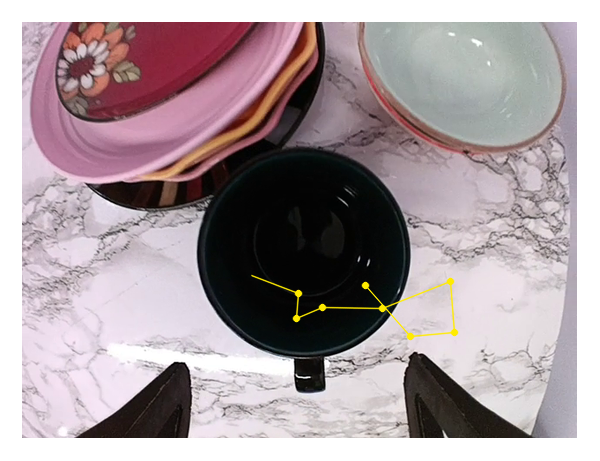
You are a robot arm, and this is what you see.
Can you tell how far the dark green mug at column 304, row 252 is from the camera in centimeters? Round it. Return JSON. {"result_cm": 19}
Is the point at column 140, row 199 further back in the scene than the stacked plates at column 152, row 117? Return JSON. {"result": true}
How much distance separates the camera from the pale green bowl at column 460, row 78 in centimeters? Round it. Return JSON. {"result_cm": 14}
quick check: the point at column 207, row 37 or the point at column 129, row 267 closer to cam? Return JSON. {"result": "point at column 207, row 37"}
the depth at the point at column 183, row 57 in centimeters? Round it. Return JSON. {"result_cm": 14}
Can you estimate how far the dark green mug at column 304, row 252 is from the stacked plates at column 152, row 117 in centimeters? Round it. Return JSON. {"result_cm": 12}
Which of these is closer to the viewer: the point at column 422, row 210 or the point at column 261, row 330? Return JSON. {"result": "point at column 261, row 330"}
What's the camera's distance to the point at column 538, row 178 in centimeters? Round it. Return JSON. {"result_cm": 19}
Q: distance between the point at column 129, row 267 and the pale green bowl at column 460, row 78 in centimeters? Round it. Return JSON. {"result_cm": 27}
